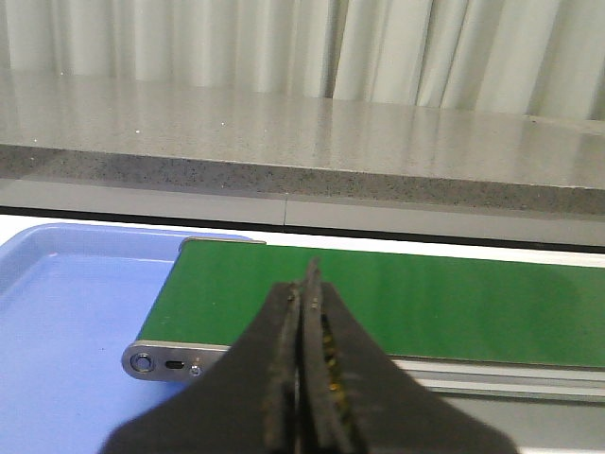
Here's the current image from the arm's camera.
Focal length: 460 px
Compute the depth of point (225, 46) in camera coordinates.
about 44.5 inches
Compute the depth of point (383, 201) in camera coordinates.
about 24.3 inches
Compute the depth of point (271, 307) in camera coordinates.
about 4.0 inches
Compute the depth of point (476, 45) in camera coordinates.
about 45.2 inches
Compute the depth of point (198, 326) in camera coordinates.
about 12.5 inches
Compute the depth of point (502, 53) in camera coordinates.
about 46.3 inches
